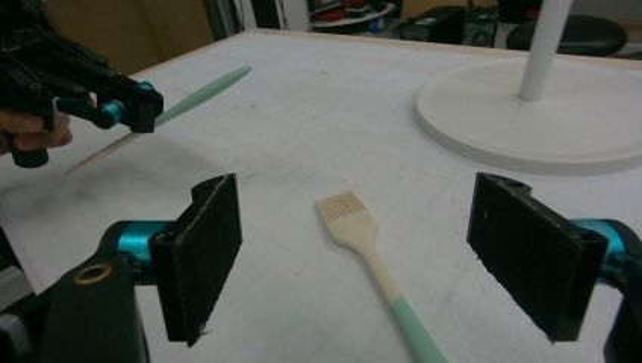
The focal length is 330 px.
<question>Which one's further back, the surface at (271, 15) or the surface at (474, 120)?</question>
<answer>the surface at (271, 15)</answer>
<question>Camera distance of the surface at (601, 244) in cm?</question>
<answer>~6.3 centimetres</answer>
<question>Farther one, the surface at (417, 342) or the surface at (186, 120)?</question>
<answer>the surface at (186, 120)</answer>
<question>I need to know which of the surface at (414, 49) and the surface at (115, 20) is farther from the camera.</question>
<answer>the surface at (115, 20)</answer>
